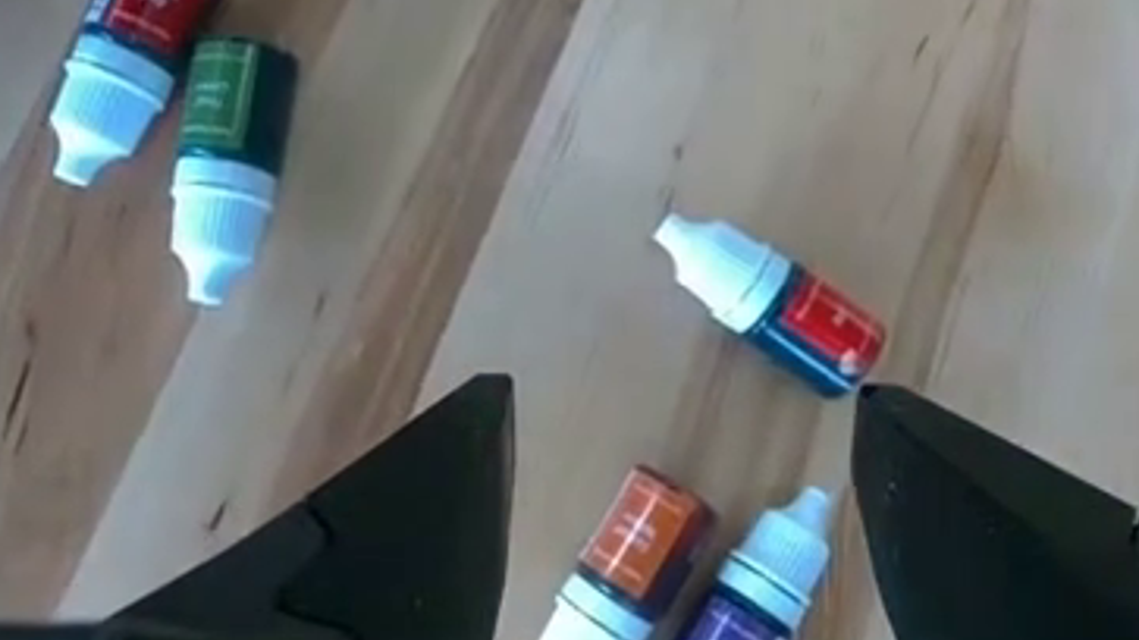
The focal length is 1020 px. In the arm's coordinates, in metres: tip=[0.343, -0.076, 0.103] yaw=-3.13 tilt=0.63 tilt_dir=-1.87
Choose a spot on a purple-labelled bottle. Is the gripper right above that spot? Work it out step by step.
Purple-labelled bottle: at (738, 616)
Going straight down, the gripper lands at: (560, 471)
Offset right in the picture ≈ 0.031 m
Offset up in the picture ≈ -0.026 m
Picture right, in the arm's axes = (cos(yaw), sin(yaw)) = (cos(-3.13), sin(-3.13)) = (-1.000, -0.012)
Picture up, in the arm's axes = (-sin(yaw), cos(yaw)) = (0.012, -1.000)
Move = offset right × picture right + offset up × picture up = 0.031 × (-1.000, -0.012) + (-0.026) × (0.012, -1.000) = (-0.031, 0.026) m
Goal = tip + move = (0.343, -0.076) + (-0.031, 0.026) = (0.312, -0.050) m
Length of the move = √((-0.031)² + 0.026²) = 0.040 m
Lined up (within 0.02 m)? 0.040 ≥ 0.02, so no
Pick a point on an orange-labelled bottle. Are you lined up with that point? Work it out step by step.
Orange-labelled bottle: at (619, 569)
Going straight down, the gripper lands at: (560, 471)
Offset right in the picture ≈ 0.008 m
Offset up in the picture ≈ -0.017 m
Picture right, in the arm's axes = (cos(yaw), sin(yaw)) = (cos(-3.13), sin(-3.13)) = (-1.000, -0.012)
Picture up, in the arm's axes = (-sin(yaw), cos(yaw)) = (0.012, -1.000)
Move = offset right × picture right + offset up × picture up = 0.008 × (-1.000, -0.012) + (-0.017) × (0.012, -1.000) = (-0.008, 0.017) m
Goal = tip + move = (0.343, -0.076) + (-0.008, 0.017) = (0.335, -0.059) m
Length of the move = √((-0.008)² + 0.017²) = 0.019 m
Lined up (within 0.02 m)? 0.019 < 0.02, so yes
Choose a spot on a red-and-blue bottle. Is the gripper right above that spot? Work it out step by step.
Red-and-blue bottle: at (779, 312)
Going straight down, the gripper lands at: (560, 471)
Offset right in the picture ≈ 0.038 m
Offset up in the picture ≈ 0.031 m
Picture right, in the arm's axes = (cos(yaw), sin(yaw)) = (cos(-3.13), sin(-3.13)) = (-1.000, -0.012)
Picture up, in the arm's axes = (-sin(yaw), cos(yaw)) = (0.012, -1.000)
Move = offset right × picture right + offset up × picture up = 0.038 × (-1.000, -0.012) + 0.031 × (0.012, -1.000) = (-0.038, -0.031) m
Goal = tip + move = (0.343, -0.076) + (-0.038, -0.031) = (0.305, -0.107) m
Length of the move = √((-0.038)² + (-0.031)²) = 0.049 m
Lined up (within 0.02 m)? 0.049 ≥ 0.02, so no
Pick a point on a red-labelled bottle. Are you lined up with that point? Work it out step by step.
Red-labelled bottle: at (127, 48)
Going straight down, the gripper lands at: (560, 471)
Offset right in the picture ≈ -0.083 m
Offset up in the picture ≈ 0.073 m
Picture right, in the arm's axes = (cos(yaw), sin(yaw)) = (cos(-3.13), sin(-3.13)) = (-1.000, -0.012)
Picture up, in the arm's axes = (-sin(yaw), cos(yaw)) = (0.012, -1.000)
Move = offset right × picture right + offset up × picture up = -0.083 × (-1.000, -0.012) + 0.073 × (0.012, -1.000) = (0.084, -0.072) m
Goal = tip + move = (0.343, -0.076) + (0.084, -0.072) = (0.427, -0.148) m
Length of the move = √(0.084² + (-0.072)²) = 0.111 m
Lined up (within 0.02 m)? 0.111 ≥ 0.02, so no
